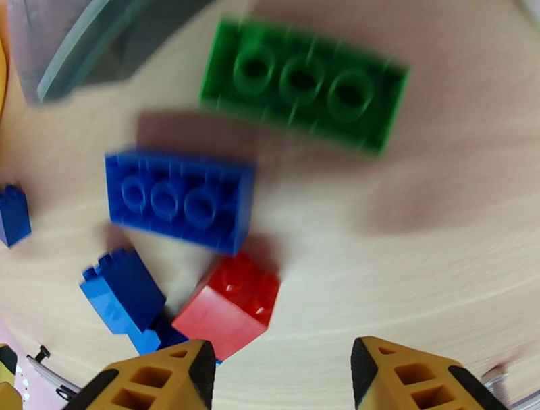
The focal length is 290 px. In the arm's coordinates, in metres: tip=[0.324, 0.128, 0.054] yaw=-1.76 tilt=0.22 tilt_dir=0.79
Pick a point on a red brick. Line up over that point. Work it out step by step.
Red brick: pixel (229, 311)
Where the gripper would land: (301, 280)
Gap right in the image: about -0.025 m
Gap up in the image: about 0.003 m
Image right, in the arm's axes = (cos(yaw), sin(yaw)) = (cos(-1.76), sin(-1.76)) = (-0.188, -0.982)
Image up, in the arm's axes = (-sin(yaw), cos(yaw)) = (0.982, -0.188)
Move = gap right * image right + gap up * image up = -0.025 * (-0.188, -0.982) + 0.003 * (0.982, -0.188) = (0.008, 0.024) m
Goal = tip + move = (0.324, 0.128) + (0.008, 0.024) = (0.332, 0.152) m
Length of the move = sqrt(0.008^2 + 0.024^2) = 0.025 m
Lined up to begin with (within 0.02 m)? 0.025 >= 0.02, so no
